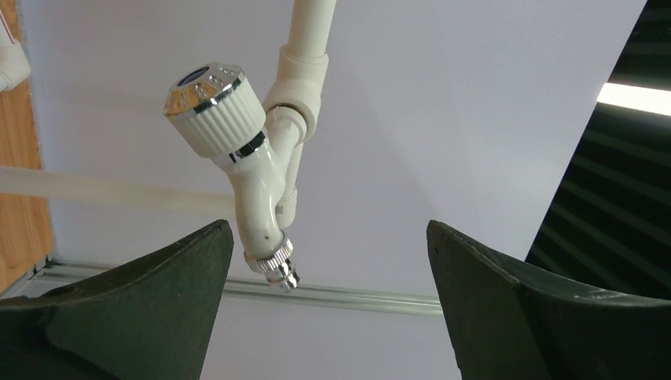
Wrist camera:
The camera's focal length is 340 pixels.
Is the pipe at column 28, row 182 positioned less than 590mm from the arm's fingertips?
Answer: yes
